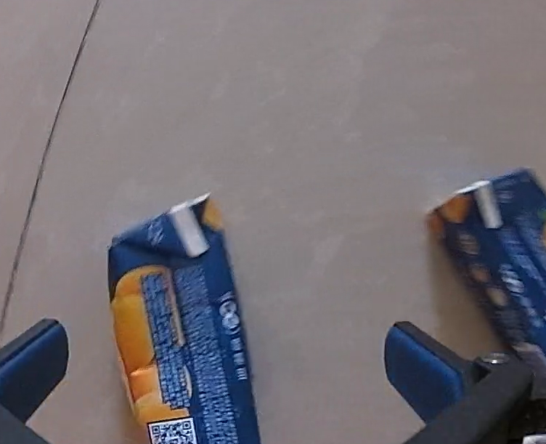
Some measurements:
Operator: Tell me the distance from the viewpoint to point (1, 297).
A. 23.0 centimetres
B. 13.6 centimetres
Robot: A
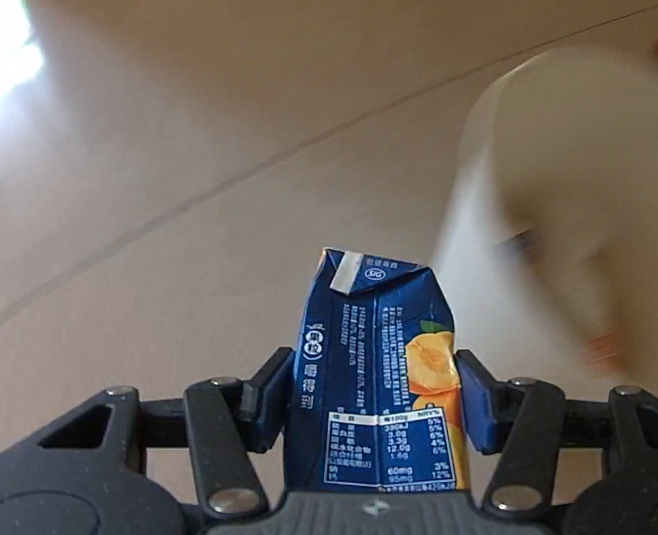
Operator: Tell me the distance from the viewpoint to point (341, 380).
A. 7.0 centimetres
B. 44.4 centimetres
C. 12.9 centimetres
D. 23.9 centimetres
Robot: C
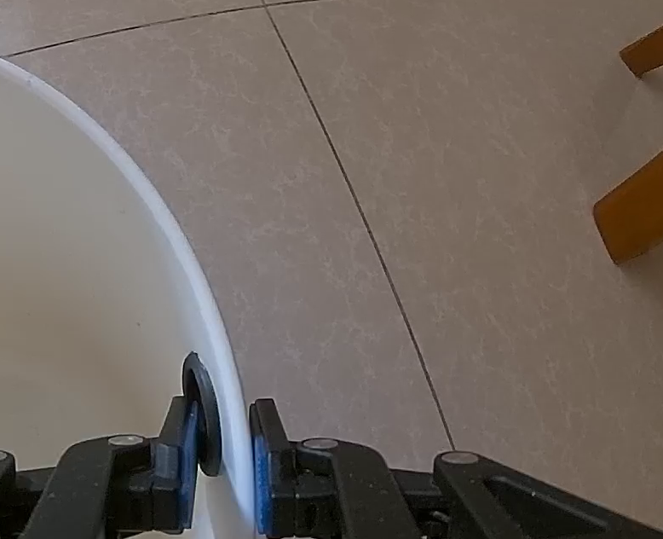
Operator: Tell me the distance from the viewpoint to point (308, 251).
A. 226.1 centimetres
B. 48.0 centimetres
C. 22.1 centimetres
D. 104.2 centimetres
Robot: B
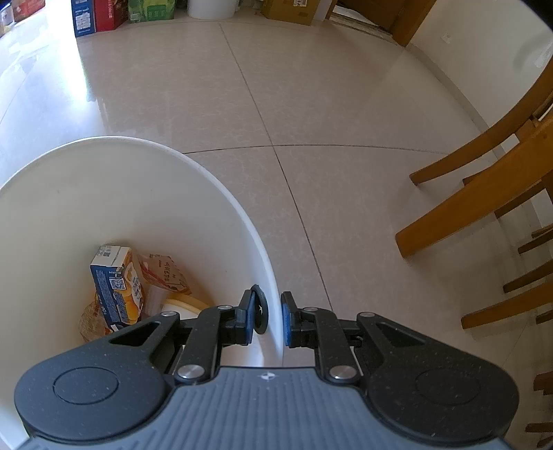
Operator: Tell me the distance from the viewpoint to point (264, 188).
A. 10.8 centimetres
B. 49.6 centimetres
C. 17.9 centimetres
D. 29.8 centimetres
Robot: B
